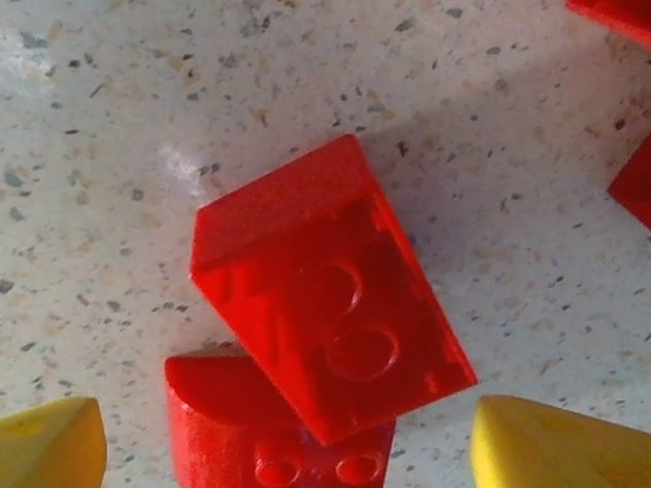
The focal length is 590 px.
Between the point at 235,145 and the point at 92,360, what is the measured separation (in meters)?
0.060

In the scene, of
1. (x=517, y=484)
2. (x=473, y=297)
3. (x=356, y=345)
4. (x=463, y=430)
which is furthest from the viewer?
(x=463, y=430)

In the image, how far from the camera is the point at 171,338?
0.413 feet

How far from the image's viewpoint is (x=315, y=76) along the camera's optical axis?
9.9 centimetres

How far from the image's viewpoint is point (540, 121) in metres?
0.109

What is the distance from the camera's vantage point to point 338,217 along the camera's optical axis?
0.300ft

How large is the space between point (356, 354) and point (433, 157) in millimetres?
39

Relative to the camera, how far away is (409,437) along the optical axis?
154 millimetres

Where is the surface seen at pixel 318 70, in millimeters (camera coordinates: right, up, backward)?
(-1, 29, -98)

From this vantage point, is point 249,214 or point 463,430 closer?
point 249,214

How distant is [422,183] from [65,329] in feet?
0.259

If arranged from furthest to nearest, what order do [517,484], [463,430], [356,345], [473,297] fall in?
1. [463,430]
2. [473,297]
3. [356,345]
4. [517,484]

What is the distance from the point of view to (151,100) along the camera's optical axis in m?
0.097

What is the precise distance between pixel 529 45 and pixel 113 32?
6.9cm

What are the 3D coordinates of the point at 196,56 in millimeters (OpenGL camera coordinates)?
(-21, 31, -94)

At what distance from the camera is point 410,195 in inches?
4.50

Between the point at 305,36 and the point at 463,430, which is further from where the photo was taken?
the point at 463,430

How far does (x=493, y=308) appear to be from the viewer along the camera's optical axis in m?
0.133

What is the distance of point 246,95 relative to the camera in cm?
9.9

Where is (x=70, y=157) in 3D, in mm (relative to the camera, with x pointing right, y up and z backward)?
(-45, 15, -100)

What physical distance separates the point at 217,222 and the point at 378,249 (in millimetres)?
28

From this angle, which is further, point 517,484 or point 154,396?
point 154,396

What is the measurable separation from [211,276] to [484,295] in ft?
0.214
